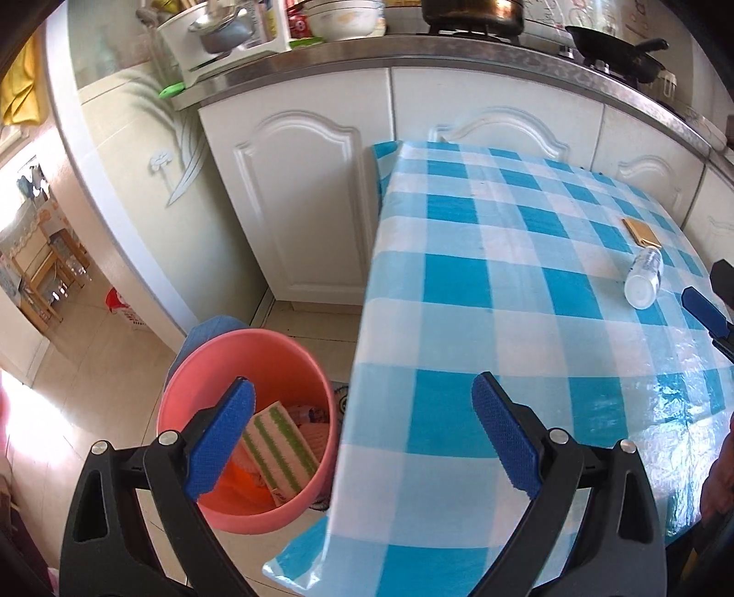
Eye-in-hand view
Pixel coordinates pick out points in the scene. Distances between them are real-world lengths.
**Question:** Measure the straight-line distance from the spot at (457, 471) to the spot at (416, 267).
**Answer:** About 164 mm

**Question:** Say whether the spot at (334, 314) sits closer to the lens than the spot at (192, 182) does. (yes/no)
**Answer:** No

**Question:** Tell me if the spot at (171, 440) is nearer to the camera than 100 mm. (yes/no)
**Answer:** Yes

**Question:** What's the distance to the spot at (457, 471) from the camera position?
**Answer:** About 132 mm

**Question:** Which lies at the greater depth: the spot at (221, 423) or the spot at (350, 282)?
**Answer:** The spot at (350, 282)

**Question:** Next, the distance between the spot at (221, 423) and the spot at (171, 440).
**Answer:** About 20 mm

